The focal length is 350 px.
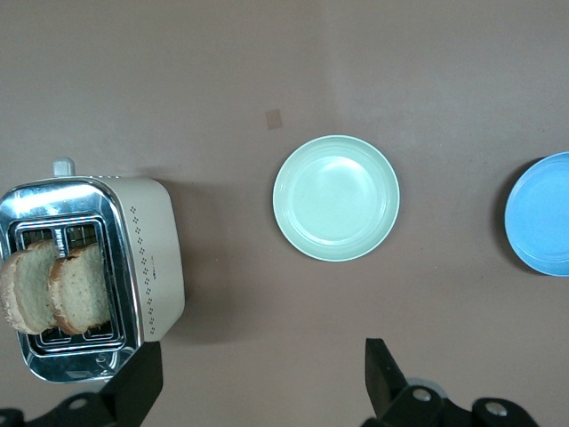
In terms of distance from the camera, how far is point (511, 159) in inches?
21.69

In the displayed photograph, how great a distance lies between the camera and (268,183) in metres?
0.565

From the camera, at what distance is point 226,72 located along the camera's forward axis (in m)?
0.547

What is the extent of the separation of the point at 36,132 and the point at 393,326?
0.680 meters

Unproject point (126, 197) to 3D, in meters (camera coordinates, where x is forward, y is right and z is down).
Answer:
(0.420, -0.196, -0.024)

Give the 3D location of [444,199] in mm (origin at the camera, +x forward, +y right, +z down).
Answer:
(561, 256, -29)

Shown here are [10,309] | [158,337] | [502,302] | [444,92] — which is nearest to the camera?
[10,309]

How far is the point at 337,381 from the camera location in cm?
60.1

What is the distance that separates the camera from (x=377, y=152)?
53.5cm

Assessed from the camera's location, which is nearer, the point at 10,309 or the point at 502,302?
the point at 10,309

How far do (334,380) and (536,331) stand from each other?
1.160 ft

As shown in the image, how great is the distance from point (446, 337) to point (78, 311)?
0.556 meters

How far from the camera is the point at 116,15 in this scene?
541 millimetres

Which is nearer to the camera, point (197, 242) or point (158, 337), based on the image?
point (158, 337)

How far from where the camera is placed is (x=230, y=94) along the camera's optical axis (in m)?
0.551

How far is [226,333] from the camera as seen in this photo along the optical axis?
23.47 inches

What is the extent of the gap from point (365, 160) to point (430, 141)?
0.110 metres
